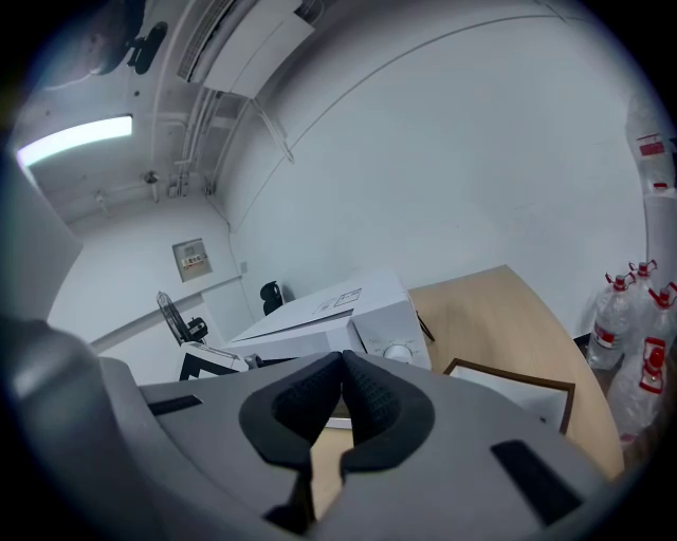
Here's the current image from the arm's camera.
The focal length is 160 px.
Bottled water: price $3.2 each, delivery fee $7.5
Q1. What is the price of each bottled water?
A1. $3.2

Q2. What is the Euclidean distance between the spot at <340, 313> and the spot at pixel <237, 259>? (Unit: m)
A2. 2.711 m

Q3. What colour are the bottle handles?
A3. Red

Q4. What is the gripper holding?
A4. Nothing that can be seen

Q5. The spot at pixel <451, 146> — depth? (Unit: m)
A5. 0.646 m

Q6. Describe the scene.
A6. A grey gripper with black fingers points towards a light wooden table against a white wall. On the table are a large white box-like object and a brown-framed white panel. Clear plastic bottles with red caps or handles stand on the right, and a bright light is on the ceiling at the upper left.

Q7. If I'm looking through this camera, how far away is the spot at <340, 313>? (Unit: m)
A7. 0.241 m

